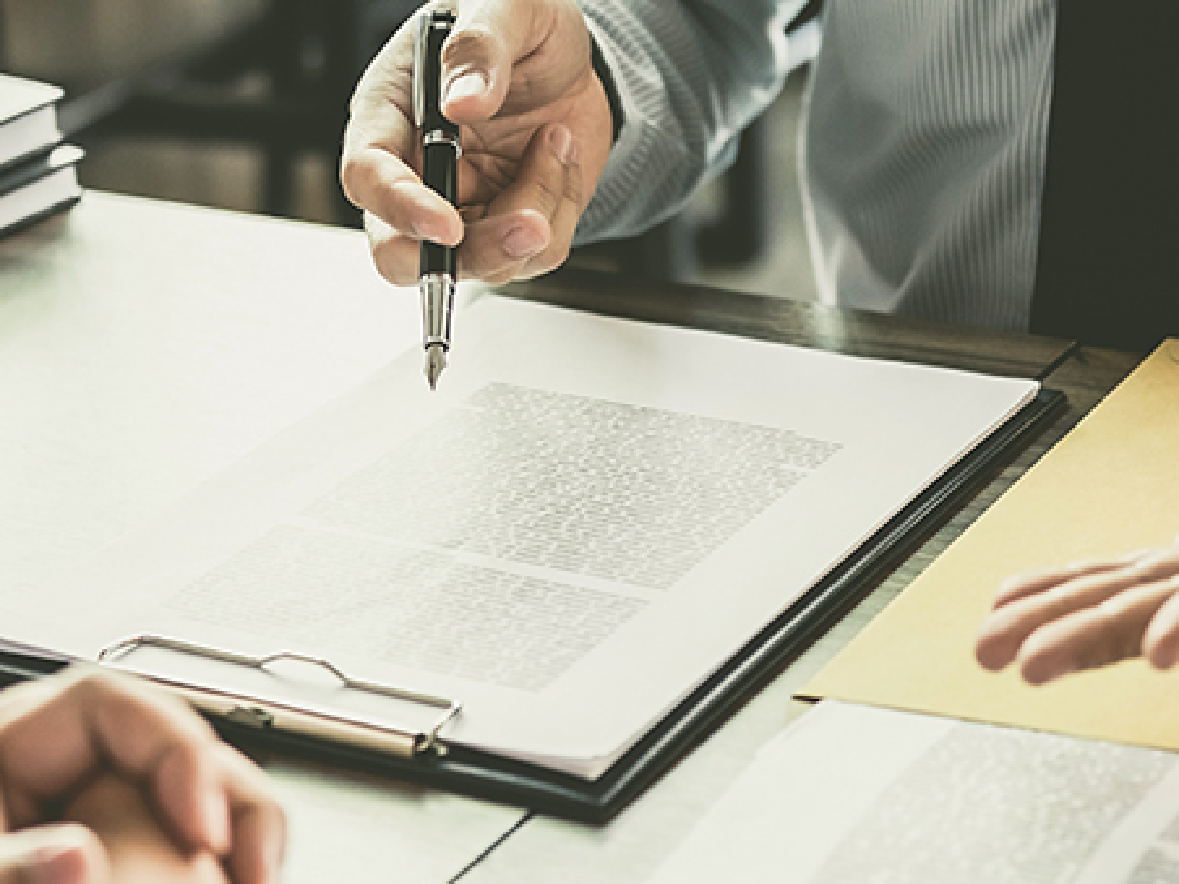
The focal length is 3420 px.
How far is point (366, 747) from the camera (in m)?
0.859
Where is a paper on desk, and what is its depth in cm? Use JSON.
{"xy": [530, 525], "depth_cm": 95.1}
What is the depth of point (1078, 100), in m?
1.133
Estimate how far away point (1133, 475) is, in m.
0.972
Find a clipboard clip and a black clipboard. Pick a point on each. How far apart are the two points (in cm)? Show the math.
Clipboard clip: at (293, 700), depth ≈ 87.0 cm
Black clipboard: at (648, 747), depth ≈ 85.3 cm
Difference in the image plane ≈ 9.0 cm
Depth difference = 87.0 − 85.3 = 1.7 cm
Straight-line distance = √(difference in the image plane² + depth difference²) = √(9.0² + 1.7²) = 9.2 cm
